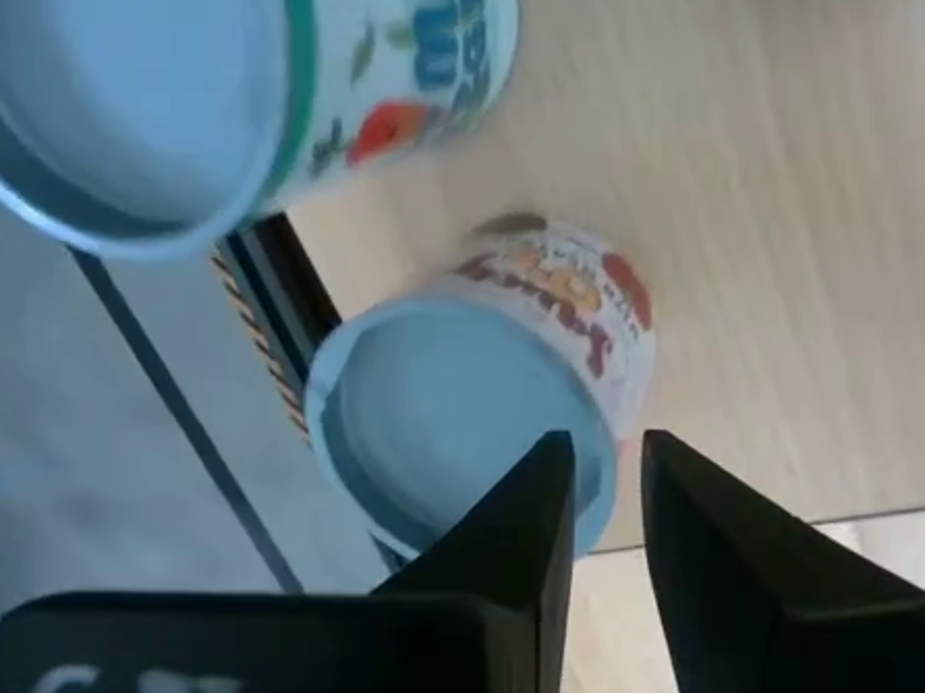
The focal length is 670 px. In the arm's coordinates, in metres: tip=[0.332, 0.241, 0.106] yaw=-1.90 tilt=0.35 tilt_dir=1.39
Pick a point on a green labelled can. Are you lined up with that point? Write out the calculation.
Green labelled can: at (142, 84)
Where the gripper would land: (637, 391)
Offset right in the picture ≈ -0.062 m
Offset up in the picture ≈ 0.057 m
Picture right, in the arm's axes = (cos(yaw), sin(yaw)) = (cos(-1.90), sin(-1.90)) = (-0.323, -0.946)
Picture up, in the arm's axes = (-sin(yaw), cos(yaw)) = (0.946, -0.323)
Move = offset right × picture right + offset up × picture up = -0.062 × (-0.323, -0.946) + 0.057 × (0.946, -0.323) = (0.074, 0.040) m
Target = tip + move = (0.332, 0.241) + (0.074, 0.040) = (0.406, 0.281) m
Length of the move = √(0.074² + 0.040²) = 0.084 m
Lined up (within 0.02 m)? 0.084 ≥ 0.02, so no
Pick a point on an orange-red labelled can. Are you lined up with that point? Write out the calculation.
Orange-red labelled can: at (453, 405)
Where the gripper would land: (637, 391)
Offset right in the picture ≈ -0.036 m
Offset up in the picture ≈ -0.005 m
Picture right, in the arm's axes = (cos(yaw), sin(yaw)) = (cos(-1.90), sin(-1.90)) = (-0.323, -0.946)
Picture up, in the arm's axes = (-sin(yaw), cos(yaw)) = (0.946, -0.323)
Move = offset right × picture right + offset up × picture up = -0.036 × (-0.323, -0.946) + (-0.005) × (0.946, -0.323) = (0.007, 0.036) m
Target = tip + move = (0.332, 0.241) + (0.007, 0.036) = (0.339, 0.277) m
Length of the move = √(0.007² + 0.036²) = 0.037 m
Lined up (within 0.02 m)? 0.037 ≥ 0.02, so no
